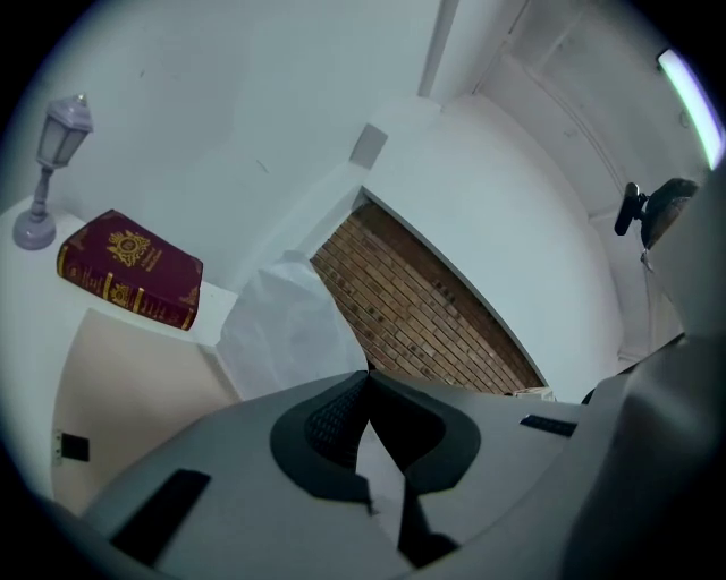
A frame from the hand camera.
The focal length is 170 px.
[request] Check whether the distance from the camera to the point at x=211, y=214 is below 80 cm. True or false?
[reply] True.
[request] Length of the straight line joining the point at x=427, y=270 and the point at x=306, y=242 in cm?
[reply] 72.6 cm.
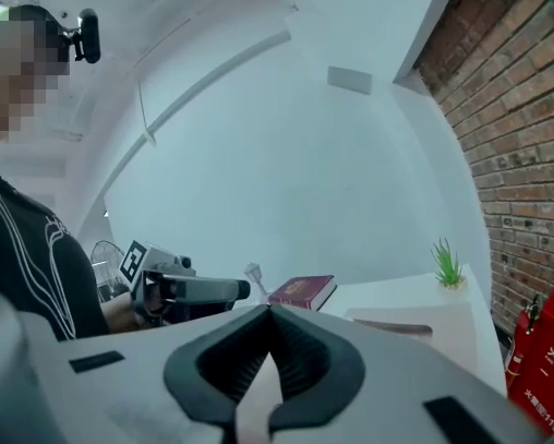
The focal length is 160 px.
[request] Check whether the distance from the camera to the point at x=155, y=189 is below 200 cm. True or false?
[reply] True.
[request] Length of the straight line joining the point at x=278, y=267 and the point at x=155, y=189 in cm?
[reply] 103.1 cm.
